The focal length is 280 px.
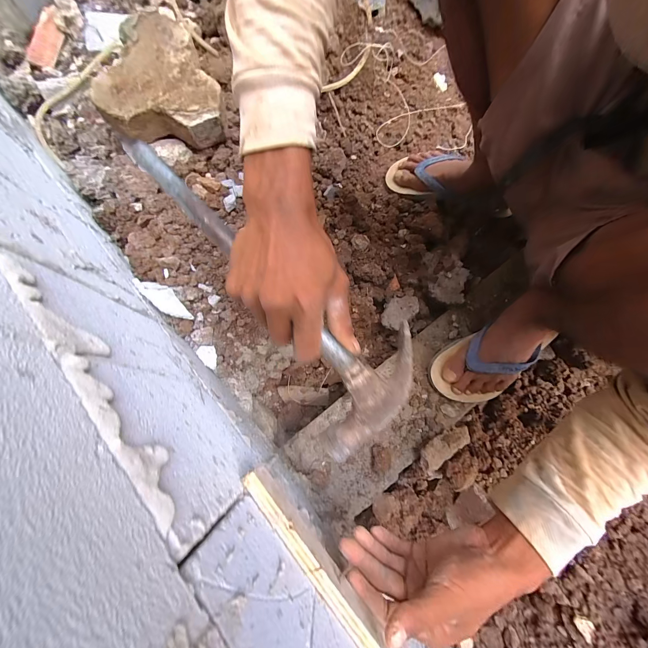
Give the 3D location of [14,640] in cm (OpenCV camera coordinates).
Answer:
(-7.7, 7.9, 7.0)

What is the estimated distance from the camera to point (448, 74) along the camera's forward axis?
0.69 metres

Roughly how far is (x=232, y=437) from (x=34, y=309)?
0.20 m

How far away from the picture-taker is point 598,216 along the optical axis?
33.4cm

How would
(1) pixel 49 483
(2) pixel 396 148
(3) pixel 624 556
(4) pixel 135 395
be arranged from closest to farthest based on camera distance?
(1) pixel 49 483 < (4) pixel 135 395 < (3) pixel 624 556 < (2) pixel 396 148

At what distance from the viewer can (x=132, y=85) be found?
44.6cm

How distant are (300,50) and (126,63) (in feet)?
1.48

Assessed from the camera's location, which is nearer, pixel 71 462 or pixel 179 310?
pixel 71 462

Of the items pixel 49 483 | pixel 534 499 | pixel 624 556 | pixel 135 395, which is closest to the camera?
pixel 49 483

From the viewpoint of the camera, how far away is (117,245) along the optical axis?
1.532ft

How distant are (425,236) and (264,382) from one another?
0.41 meters

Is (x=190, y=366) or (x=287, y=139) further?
(x=190, y=366)

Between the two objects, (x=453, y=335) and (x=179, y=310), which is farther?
(x=453, y=335)

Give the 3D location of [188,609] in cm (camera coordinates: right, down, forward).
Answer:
(-5.6, 11.8, 11.6)

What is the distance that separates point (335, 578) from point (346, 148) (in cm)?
68.1

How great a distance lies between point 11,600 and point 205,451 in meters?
0.16

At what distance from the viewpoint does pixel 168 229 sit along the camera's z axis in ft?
1.50

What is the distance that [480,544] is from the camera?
0.888ft

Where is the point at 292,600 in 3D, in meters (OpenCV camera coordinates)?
(-0.021, 0.182, 0.185)

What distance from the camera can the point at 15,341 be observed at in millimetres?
140

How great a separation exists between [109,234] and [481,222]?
0.70 meters

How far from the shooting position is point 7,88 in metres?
0.54

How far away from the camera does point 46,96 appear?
56.6 centimetres
